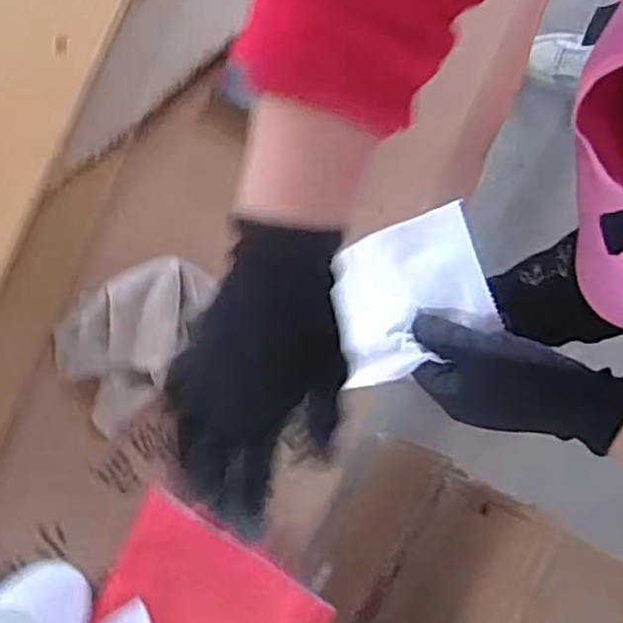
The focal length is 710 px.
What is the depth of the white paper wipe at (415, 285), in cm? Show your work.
Edges: (338, 326), (485, 275)
True size: about 10.6 cm
Apparent size = sqrt((485 - 338)^2 + (326 - 275)^2) = 156 px
Depth = focal length * true size / apparent size = 710 * 10.6 / 156 = 48.2 cm
